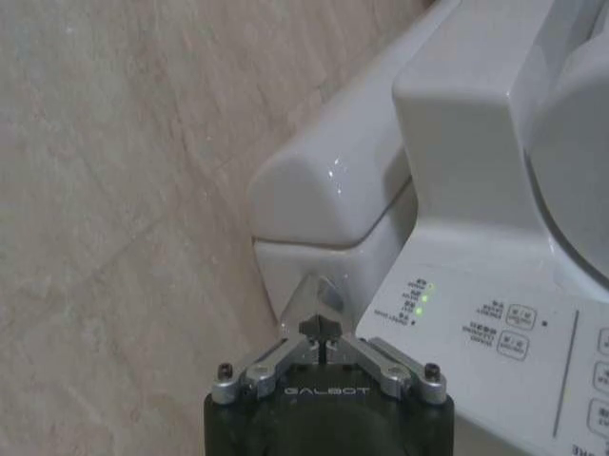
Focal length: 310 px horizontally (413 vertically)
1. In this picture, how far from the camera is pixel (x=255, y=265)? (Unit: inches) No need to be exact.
approx. 17 inches
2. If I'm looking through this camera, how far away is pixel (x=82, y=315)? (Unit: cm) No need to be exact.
approx. 31 centimeters
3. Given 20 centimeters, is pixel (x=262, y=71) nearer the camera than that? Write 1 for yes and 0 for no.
0
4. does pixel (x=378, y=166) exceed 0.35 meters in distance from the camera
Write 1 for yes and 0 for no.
0
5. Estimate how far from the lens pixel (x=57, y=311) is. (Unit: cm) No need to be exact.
approx. 30 centimeters
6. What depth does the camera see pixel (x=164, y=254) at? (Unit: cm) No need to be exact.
approx. 36 centimeters
